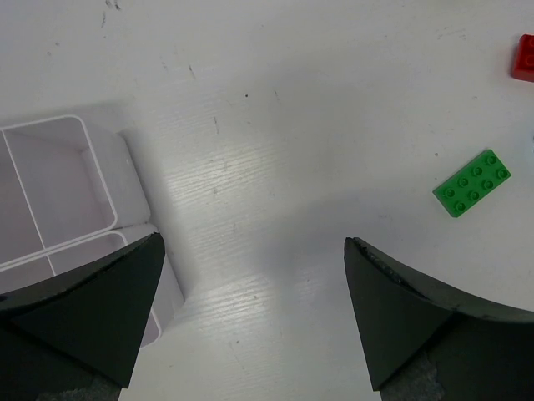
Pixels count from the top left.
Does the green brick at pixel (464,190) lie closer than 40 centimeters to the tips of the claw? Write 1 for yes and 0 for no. 1
